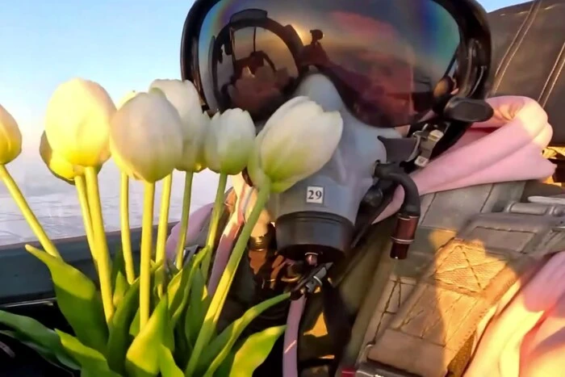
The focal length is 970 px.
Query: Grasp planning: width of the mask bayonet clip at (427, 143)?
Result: ~24 mm.
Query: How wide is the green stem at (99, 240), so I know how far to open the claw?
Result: ~7 mm.
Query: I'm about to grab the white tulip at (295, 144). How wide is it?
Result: ~44 mm.
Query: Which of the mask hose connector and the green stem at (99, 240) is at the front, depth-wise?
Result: The green stem.
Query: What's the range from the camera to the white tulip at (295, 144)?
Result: ~598 mm.
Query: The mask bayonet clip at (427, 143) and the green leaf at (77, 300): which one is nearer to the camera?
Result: The green leaf.
